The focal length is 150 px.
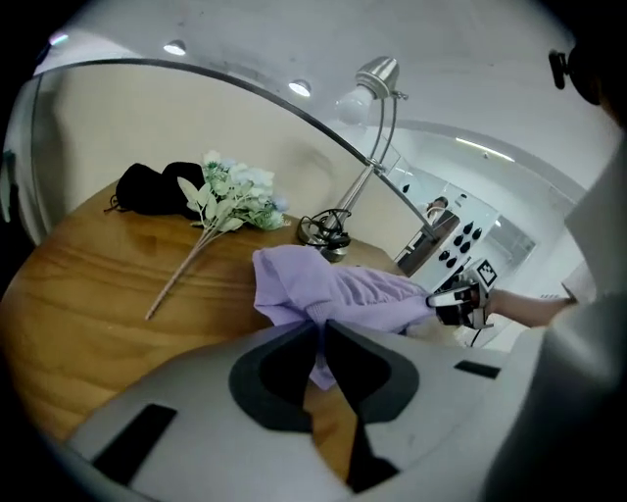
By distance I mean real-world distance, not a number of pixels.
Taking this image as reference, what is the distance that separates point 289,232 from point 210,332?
278 millimetres

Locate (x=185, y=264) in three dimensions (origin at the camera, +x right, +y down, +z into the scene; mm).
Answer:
(-158, 18, 143)

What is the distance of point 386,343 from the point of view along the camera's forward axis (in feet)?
0.214

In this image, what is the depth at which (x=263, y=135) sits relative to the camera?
286mm

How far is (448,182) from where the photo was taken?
2479 mm

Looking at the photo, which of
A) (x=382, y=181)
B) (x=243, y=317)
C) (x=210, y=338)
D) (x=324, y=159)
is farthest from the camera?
(x=382, y=181)

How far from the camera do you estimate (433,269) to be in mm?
2526

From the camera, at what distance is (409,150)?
2933mm

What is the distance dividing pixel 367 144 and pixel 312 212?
10.569ft

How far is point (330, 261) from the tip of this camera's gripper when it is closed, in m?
0.248

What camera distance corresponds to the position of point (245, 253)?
23.1 cm

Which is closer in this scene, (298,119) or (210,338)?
(210,338)

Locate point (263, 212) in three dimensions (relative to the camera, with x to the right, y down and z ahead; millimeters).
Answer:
(-104, -72, 271)

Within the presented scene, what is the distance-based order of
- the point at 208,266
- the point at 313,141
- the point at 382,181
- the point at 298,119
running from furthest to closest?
the point at 382,181 > the point at 313,141 > the point at 298,119 > the point at 208,266

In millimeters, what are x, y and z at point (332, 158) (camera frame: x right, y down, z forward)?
(44, -258, 378)

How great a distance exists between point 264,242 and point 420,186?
4.103 metres

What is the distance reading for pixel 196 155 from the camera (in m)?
0.252

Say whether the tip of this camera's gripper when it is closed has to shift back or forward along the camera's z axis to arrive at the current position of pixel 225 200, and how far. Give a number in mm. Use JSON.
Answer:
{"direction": "forward", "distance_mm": 103}

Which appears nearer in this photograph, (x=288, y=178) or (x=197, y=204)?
(x=197, y=204)

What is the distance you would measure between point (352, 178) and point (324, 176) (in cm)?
9.6

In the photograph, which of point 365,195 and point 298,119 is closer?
point 298,119

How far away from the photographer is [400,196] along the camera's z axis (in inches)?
21.97

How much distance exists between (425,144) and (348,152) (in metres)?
4.407

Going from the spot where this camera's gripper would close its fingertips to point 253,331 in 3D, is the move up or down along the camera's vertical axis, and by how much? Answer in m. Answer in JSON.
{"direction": "down", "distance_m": 0.038}

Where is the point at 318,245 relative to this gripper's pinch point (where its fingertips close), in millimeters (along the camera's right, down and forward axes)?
(-3, -62, 221)

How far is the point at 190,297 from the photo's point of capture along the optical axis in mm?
131

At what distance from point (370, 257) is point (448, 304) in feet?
1.062
